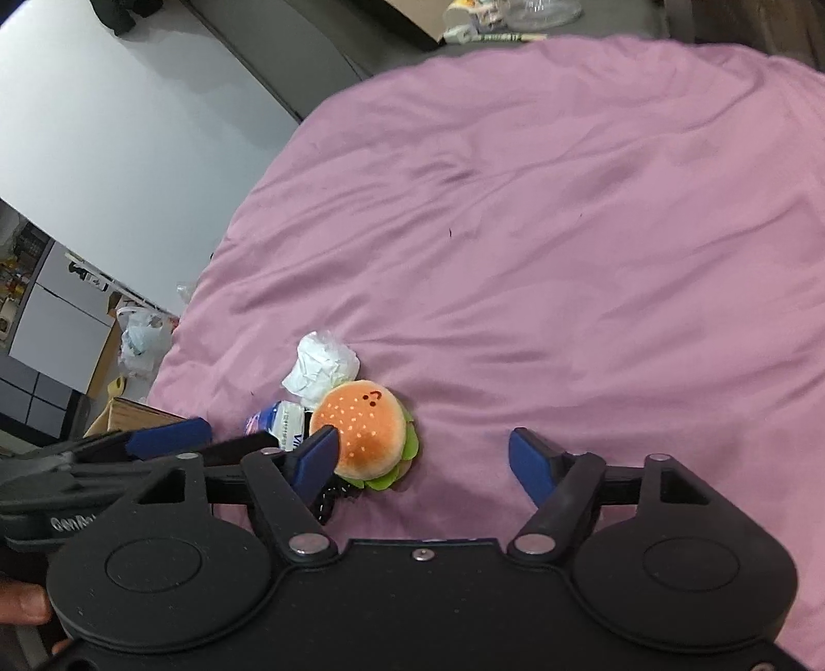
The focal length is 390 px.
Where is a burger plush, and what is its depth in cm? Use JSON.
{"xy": [376, 432], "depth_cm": 17.1}
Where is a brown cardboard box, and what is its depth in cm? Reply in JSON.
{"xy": [127, 415], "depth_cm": 22.6}
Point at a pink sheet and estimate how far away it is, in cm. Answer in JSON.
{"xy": [568, 238], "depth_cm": 19.7}
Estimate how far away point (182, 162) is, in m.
1.045
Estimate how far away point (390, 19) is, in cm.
45.6
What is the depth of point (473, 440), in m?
0.177
